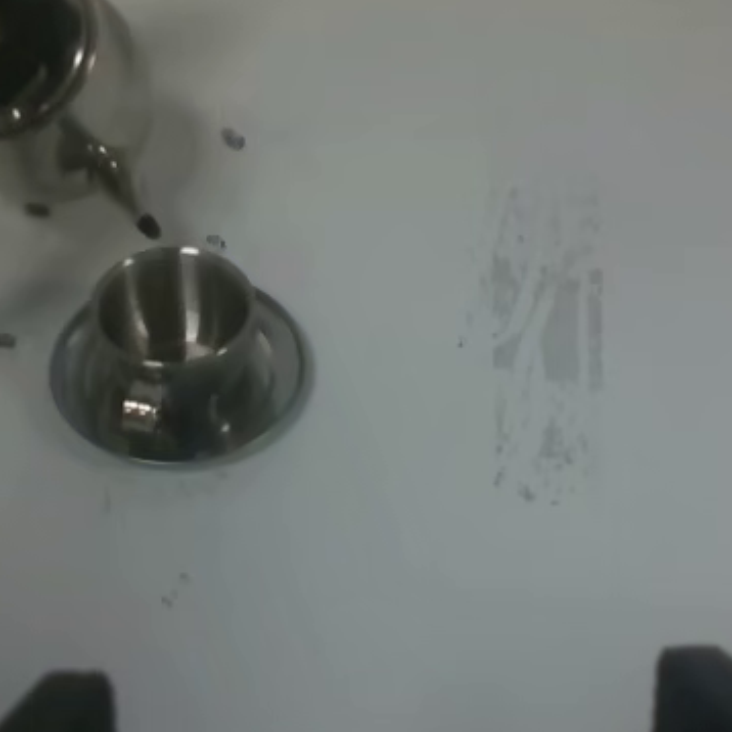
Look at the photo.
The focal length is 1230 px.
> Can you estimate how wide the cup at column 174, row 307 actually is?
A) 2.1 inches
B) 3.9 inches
A
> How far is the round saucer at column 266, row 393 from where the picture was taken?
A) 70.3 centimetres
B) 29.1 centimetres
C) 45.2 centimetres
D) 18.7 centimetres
C
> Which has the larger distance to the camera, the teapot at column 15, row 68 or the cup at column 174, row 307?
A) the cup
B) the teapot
A
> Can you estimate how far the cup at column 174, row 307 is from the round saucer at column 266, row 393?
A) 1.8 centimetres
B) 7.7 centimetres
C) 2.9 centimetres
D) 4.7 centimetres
D
